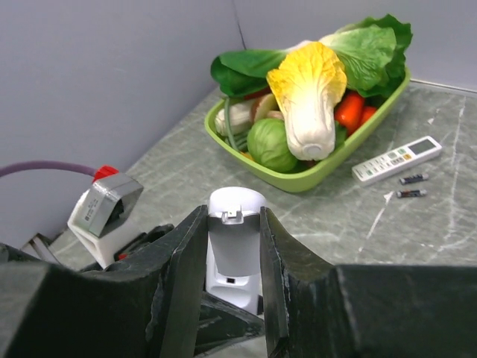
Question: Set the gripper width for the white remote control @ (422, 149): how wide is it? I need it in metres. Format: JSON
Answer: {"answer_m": 0.040}

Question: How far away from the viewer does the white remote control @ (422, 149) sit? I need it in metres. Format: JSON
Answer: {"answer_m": 0.491}

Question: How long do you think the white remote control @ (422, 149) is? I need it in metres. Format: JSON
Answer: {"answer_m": 0.154}

